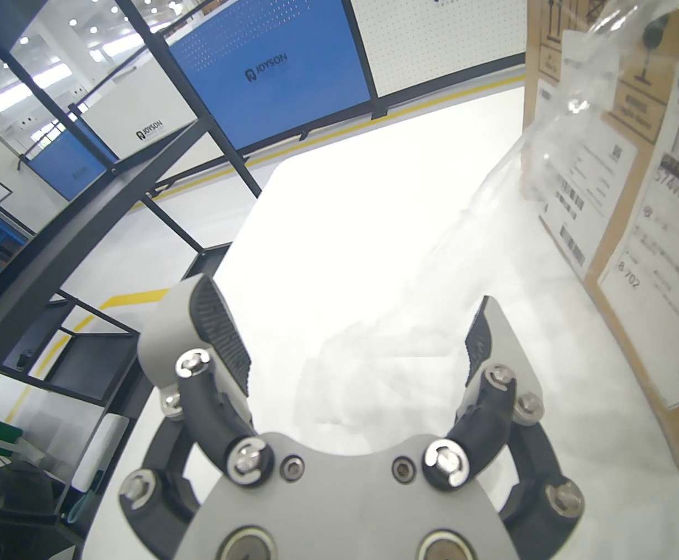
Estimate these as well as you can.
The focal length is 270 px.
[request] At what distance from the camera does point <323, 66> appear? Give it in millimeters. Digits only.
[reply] 2023
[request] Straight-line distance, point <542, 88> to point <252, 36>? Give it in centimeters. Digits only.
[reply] 259.8
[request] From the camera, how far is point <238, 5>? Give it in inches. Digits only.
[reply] 70.6
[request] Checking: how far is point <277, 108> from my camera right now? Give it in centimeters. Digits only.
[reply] 233.3
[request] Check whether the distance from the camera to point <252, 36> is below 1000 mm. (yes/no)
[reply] No
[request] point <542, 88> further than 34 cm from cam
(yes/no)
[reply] No
